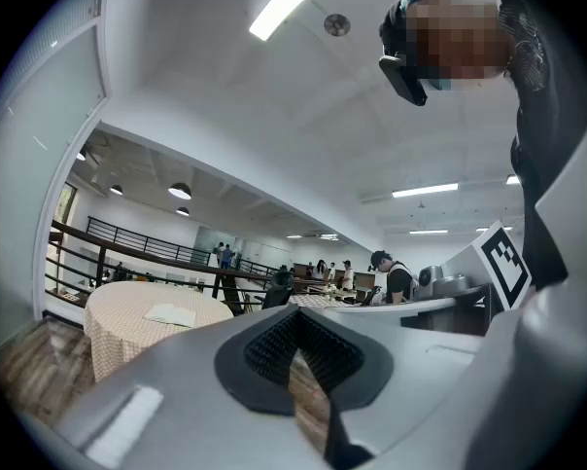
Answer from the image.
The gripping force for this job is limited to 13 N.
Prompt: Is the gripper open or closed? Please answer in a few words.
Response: Slightly open

Prompt: The spot at <339, 195> is how far from the camera?
Response: Around 382 cm.

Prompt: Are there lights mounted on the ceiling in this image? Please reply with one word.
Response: Yes

Prompt: Which of these is closer to the viewer: the spot at <261, 107> or the open notebook at <170, 316>?
Response: The open notebook at <170, 316>.

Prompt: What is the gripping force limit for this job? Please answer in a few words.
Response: 13 N

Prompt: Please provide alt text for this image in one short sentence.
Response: A wide-angle view from a gripper shows a bright indoor space with a cloth-covered round table, railings and several people.

Prompt: 100 cm: is the spot at <252, 147> farther than that from the camera? Yes or no?
Response: Yes.

Prompt: What's the depth of the spot at <176, 230> in this frame?
Response: Around 617 cm.

